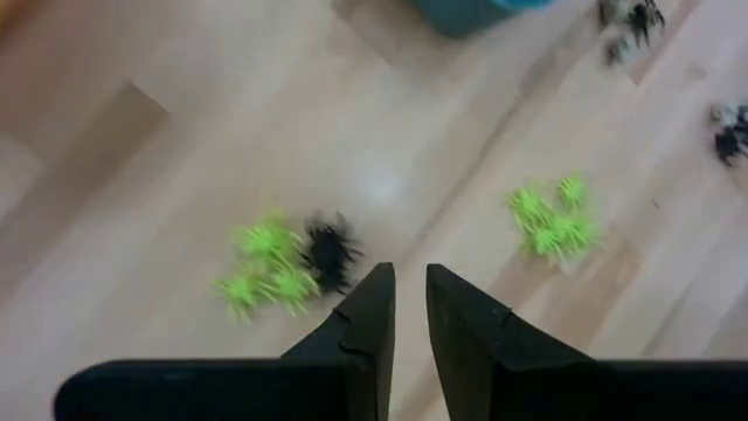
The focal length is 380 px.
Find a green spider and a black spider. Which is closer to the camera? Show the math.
Green spider: pixel (573, 186), depth: about 24.1 cm
Black spider: pixel (331, 255), depth: about 20.5 cm
Depths: 20.5 < 24.1
Closer: black spider
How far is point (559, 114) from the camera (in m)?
0.236
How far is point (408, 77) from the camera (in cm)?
21.0
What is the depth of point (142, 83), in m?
0.179
